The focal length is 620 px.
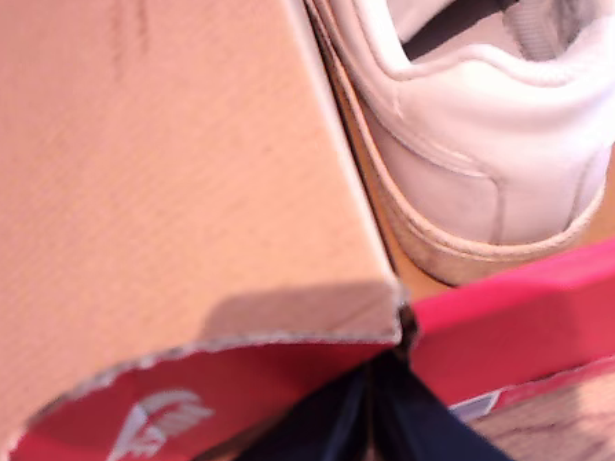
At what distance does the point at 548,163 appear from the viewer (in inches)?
5.13

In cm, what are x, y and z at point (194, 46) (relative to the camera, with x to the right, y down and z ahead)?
(-2.5, -4.1, 14.1)

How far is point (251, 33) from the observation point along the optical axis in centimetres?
13.2

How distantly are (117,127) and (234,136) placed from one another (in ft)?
0.12

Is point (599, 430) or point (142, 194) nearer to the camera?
point (142, 194)

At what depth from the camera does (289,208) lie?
111 millimetres

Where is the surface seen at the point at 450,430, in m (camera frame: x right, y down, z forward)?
(0.021, 0.030, 0.092)

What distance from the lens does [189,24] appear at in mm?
145

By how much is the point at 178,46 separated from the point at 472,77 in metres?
0.07

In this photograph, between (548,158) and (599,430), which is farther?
(599,430)

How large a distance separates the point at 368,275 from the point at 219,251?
33mm

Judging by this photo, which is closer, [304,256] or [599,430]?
[304,256]

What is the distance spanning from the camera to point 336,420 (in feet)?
0.32

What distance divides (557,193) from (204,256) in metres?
0.08

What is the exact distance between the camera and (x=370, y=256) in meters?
0.10

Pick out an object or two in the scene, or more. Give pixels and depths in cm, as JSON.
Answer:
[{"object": "cardboard lid", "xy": [105, 135], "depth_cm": 15.1}]

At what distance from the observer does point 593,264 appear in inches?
3.81

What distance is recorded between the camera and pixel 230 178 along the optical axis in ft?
0.40
